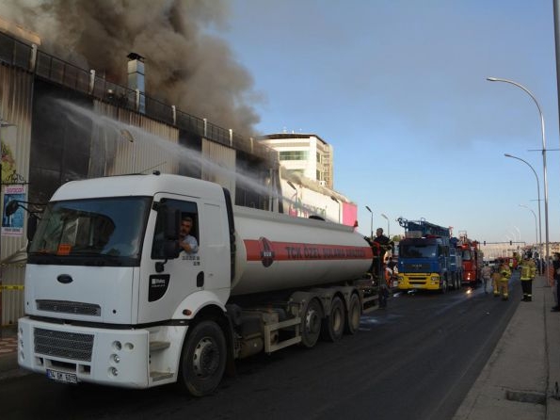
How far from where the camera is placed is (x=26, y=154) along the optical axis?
11172 mm

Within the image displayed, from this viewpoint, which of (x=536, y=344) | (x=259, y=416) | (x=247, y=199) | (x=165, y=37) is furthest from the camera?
(x=165, y=37)

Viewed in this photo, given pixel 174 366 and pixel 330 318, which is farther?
pixel 330 318

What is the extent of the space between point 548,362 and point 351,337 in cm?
377

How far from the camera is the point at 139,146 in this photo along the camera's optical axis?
1510 centimetres

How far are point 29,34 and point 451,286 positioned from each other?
2224cm

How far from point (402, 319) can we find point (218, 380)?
7.74m

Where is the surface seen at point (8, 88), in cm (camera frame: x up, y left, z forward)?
(274, 608, 1091)

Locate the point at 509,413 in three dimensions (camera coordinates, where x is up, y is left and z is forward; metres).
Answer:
(-2.06, -2.32, 4.76)

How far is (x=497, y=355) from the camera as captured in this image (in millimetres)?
7382

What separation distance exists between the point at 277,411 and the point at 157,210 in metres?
2.46

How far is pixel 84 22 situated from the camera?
85.5 feet

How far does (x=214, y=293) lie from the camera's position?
19.1 feet

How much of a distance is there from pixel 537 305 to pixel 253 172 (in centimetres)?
1391

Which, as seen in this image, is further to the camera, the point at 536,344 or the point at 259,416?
the point at 536,344

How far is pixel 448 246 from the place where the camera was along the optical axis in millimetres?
23101

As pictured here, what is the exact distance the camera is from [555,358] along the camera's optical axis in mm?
7063

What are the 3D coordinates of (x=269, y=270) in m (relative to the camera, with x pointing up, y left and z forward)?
(-0.91, 0.15, 7.13)

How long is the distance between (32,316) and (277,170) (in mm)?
21846

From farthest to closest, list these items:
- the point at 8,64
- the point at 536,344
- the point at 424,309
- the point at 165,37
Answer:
the point at 165,37 > the point at 424,309 > the point at 8,64 > the point at 536,344

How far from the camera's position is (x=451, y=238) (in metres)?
24.6

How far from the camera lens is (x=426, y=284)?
2040 cm

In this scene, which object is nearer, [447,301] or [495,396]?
[495,396]
